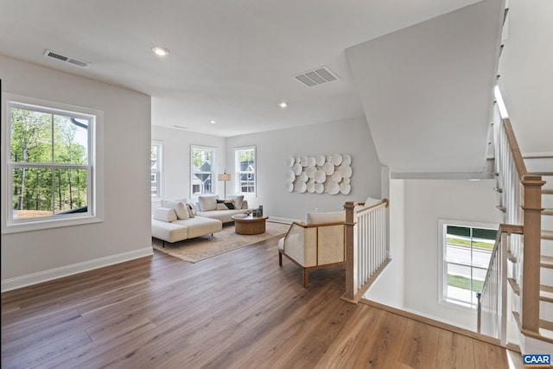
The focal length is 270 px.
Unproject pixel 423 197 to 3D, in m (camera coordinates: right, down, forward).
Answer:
(2.71, 0.24, 4.91)

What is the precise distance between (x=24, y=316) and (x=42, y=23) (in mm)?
2793

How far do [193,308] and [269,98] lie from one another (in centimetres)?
333

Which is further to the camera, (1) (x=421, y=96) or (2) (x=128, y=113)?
(2) (x=128, y=113)

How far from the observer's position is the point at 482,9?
222 cm

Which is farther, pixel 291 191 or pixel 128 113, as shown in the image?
pixel 291 191

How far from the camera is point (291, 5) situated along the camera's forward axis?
2256 millimetres

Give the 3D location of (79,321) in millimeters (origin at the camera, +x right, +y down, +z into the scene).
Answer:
(-1863, 1294, 2531)

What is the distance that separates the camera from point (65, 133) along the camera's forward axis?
3613 mm

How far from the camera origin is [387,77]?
2.95 meters

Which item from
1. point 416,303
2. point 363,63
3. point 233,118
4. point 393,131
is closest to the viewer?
point 363,63

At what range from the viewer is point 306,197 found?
6.75 m

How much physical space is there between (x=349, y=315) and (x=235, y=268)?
1.74 metres

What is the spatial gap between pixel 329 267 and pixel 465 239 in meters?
2.66

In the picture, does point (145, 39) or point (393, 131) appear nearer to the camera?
point (145, 39)

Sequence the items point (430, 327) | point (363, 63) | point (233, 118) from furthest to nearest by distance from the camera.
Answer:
1. point (233, 118)
2. point (363, 63)
3. point (430, 327)

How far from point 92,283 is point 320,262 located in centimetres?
285

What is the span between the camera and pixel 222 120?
20.1ft

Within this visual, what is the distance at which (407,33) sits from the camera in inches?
100

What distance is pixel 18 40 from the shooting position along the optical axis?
2.73m

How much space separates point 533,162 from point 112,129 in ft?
19.2

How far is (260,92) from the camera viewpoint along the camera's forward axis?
4.25m

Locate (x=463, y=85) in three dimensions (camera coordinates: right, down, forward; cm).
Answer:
(193, -102, 276)
